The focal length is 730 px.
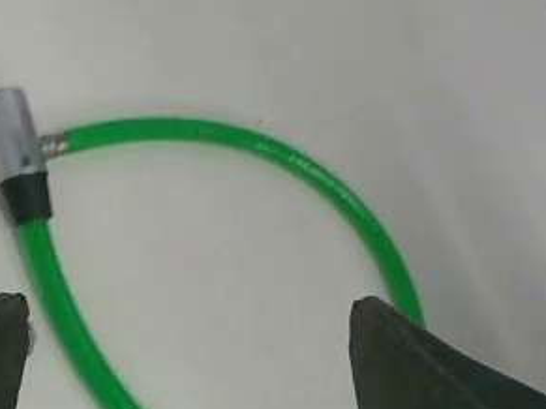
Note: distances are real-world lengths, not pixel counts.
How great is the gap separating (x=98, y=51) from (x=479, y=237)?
257mm

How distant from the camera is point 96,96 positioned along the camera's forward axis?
350mm

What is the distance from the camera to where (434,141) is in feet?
1.551

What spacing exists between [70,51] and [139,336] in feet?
0.469

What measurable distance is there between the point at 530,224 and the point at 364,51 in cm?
15.8

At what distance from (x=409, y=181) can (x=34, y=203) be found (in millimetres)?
236

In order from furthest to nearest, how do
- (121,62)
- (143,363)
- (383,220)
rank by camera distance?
1. (383,220)
2. (121,62)
3. (143,363)

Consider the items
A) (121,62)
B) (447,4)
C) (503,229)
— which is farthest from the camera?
(447,4)

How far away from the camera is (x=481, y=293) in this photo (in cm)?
44.6

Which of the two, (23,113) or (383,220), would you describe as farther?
(383,220)

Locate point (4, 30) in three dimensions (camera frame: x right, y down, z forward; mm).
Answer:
(-127, -82, 335)

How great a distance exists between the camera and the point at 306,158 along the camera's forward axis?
1.306ft

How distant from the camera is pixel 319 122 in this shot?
424mm

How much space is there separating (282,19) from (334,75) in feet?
0.150

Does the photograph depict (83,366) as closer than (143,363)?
Yes

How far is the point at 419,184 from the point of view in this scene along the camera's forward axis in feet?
1.482

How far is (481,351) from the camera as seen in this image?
1.407 ft

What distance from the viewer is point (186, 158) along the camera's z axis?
1.201 feet

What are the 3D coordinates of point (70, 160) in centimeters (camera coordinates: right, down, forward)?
(-9.4, -2.0, 33.1)

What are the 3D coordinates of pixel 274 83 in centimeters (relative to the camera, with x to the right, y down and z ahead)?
(0.0, -6.8, 41.7)

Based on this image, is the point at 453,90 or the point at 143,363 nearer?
the point at 143,363

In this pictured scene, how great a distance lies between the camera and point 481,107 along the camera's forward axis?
51.2cm
